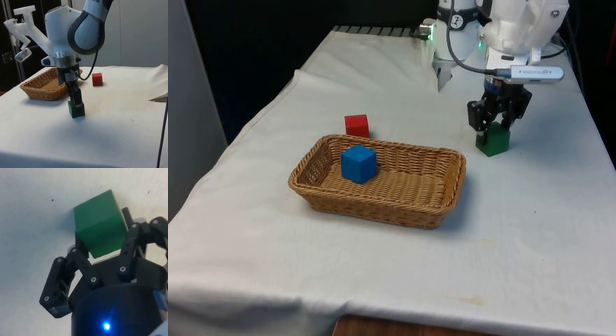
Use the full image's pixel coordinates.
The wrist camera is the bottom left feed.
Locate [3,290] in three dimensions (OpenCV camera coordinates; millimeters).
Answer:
(-140, 67, 365)

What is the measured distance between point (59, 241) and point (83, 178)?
0.10m

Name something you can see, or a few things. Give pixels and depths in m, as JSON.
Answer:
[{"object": "green block", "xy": [99, 227], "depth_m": 0.225}]

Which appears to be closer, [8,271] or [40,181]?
[40,181]

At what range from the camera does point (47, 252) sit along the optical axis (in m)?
0.31

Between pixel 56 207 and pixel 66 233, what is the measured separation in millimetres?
44

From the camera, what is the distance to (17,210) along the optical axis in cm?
25.9

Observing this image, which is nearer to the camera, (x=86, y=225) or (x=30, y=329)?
(x=86, y=225)

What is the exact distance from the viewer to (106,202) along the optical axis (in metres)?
0.24

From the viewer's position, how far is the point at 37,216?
268 mm

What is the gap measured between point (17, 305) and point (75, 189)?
10.18 inches

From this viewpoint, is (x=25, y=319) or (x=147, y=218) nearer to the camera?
(x=147, y=218)

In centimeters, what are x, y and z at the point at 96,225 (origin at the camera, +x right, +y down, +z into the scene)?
(1.3, -2.7, 22.4)

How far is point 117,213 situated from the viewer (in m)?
0.22

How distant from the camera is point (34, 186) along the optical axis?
0.789ft

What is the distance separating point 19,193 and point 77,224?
77mm

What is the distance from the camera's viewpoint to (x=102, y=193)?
0.25 metres

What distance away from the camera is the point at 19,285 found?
14.17 inches
